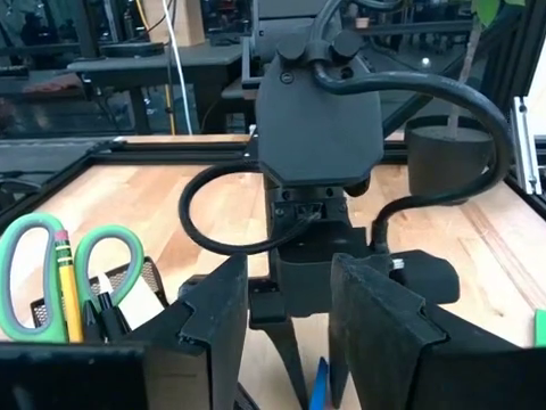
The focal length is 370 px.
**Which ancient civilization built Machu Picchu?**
Machu Picchu was built by the Inca in the 15th century.

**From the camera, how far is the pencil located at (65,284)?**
~192 millimetres

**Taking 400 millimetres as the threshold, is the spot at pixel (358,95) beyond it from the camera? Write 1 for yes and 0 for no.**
0

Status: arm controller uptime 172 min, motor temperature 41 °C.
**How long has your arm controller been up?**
172 minutes

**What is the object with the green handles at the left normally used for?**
Cutting things like paper

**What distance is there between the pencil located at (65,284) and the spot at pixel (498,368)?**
~205 millimetres

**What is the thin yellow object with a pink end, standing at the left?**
A pencil

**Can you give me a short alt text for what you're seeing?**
Black robot grippers over a light wooden table, with a holder of stationery on the left and a potted plant behind.

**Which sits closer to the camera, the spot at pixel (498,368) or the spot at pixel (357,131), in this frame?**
the spot at pixel (498,368)

